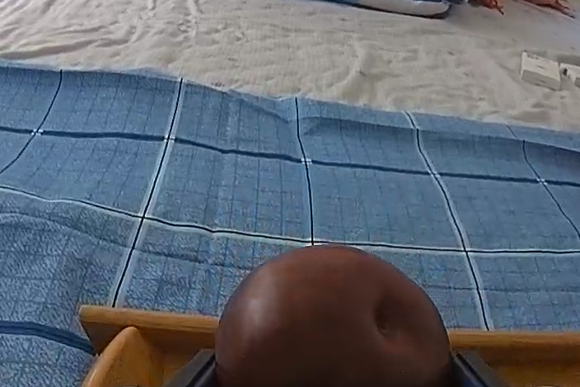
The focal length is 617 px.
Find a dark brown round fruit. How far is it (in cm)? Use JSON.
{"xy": [334, 370], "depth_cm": 12.2}
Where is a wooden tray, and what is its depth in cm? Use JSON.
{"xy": [576, 346], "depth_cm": 32.9}
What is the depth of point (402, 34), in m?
0.890
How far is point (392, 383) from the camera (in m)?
0.123
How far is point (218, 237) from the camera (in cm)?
37.5
